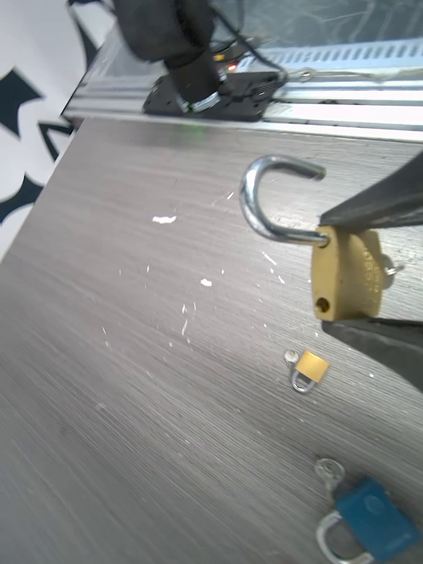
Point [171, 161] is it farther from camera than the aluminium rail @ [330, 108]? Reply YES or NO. YES
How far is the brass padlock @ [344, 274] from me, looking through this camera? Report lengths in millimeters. approx. 87 mm
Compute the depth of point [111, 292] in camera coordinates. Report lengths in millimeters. approx. 324 mm
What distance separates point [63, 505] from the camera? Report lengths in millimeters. approx. 274 mm
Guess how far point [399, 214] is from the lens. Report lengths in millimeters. approx. 72 mm
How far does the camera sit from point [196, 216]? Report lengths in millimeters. approx. 307 mm
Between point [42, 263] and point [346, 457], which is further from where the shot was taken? point [42, 263]
